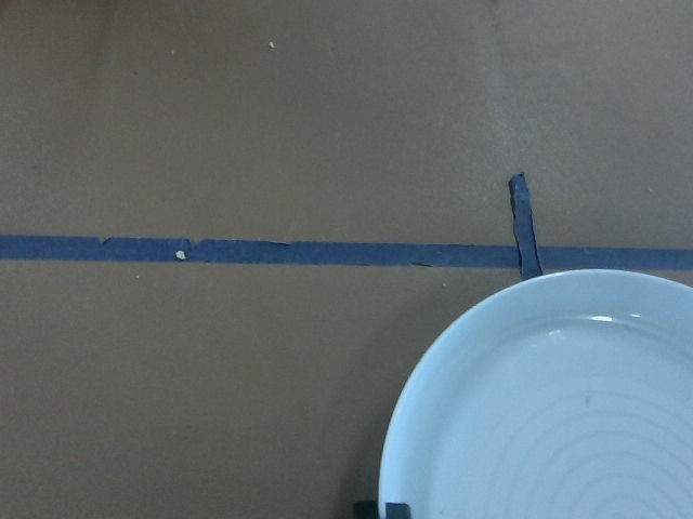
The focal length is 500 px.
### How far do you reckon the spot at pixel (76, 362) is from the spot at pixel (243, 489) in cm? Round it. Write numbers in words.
Seven centimetres.

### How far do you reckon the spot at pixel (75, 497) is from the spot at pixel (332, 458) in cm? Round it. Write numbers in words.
Eight centimetres.

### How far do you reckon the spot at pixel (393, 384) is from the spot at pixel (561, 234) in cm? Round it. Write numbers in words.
Ten centimetres.

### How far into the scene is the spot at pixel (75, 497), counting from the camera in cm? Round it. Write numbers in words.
Sixteen centimetres.

